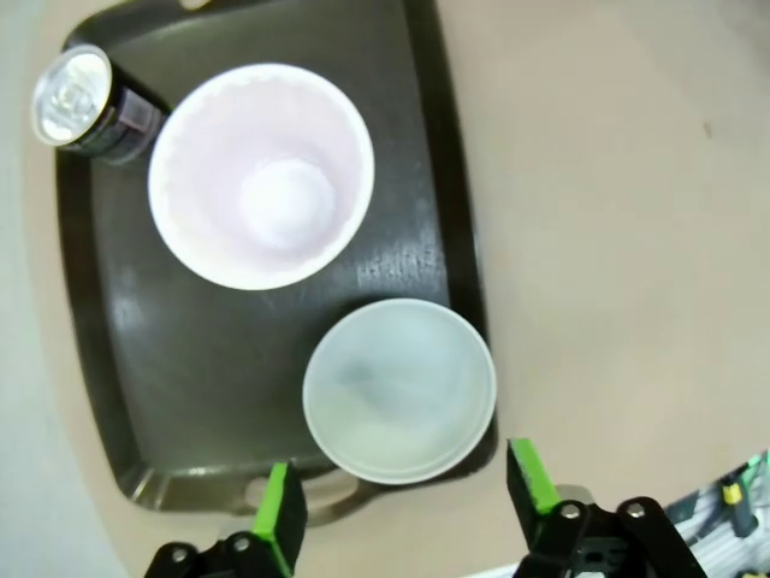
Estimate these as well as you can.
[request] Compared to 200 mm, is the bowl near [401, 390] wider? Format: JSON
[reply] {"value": false}
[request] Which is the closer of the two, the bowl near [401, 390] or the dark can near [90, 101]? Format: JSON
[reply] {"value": "dark can"}
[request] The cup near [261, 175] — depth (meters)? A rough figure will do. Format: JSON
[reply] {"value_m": 0.27}
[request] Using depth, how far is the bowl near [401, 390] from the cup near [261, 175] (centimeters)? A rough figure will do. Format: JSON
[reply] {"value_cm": 18}
